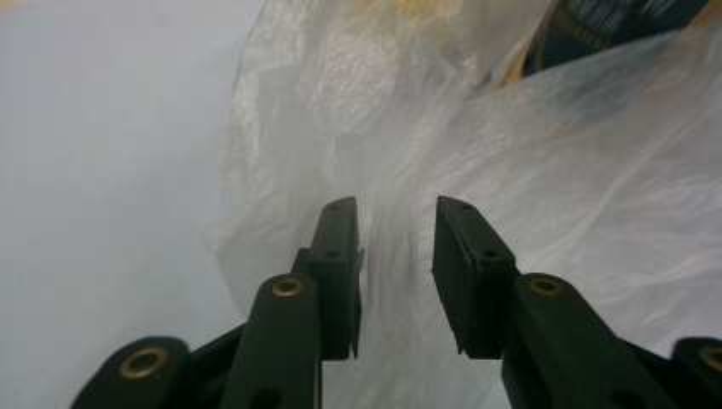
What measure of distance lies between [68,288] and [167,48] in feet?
0.438

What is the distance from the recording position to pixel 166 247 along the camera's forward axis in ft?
0.467

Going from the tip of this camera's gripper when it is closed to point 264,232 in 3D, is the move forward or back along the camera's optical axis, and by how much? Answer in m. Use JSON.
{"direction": "forward", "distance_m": 0.041}

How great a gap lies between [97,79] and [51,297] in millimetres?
112

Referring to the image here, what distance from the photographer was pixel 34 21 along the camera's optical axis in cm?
20.2

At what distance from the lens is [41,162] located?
155 mm

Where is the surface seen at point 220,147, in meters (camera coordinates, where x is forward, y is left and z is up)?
(0.168, 0.064, 0.026)

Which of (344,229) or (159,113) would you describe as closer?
(344,229)

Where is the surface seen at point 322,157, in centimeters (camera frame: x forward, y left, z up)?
(16.7, 1.7, 2.1)

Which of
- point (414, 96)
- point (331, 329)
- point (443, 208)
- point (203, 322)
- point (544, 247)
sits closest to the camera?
point (331, 329)

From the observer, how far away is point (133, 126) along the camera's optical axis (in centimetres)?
17.0

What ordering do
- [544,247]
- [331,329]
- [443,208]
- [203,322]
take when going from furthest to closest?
[544,247] → [203,322] → [443,208] → [331,329]

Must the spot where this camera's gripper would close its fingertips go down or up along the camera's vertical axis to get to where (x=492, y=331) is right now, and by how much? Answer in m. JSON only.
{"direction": "down", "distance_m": 0.019}

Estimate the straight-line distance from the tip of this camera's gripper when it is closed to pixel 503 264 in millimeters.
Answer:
44

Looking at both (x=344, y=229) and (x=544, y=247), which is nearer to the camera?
(x=344, y=229)

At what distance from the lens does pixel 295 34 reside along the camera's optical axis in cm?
18.7

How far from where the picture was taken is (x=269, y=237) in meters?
0.154

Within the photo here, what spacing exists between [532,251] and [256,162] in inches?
4.92

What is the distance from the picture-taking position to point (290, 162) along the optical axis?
16.7cm

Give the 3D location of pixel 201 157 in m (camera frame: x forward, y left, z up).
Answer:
(0.165, 0.071, 0.021)

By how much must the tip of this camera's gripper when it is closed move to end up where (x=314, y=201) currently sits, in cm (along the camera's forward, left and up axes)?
(5.0, 3.0, 0.9)

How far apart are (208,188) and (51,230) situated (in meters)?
0.059

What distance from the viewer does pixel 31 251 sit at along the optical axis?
0.136m

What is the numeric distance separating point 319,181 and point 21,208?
117 mm

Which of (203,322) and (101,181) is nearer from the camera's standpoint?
(203,322)

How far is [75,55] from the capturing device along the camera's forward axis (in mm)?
190

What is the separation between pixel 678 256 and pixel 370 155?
0.439 feet
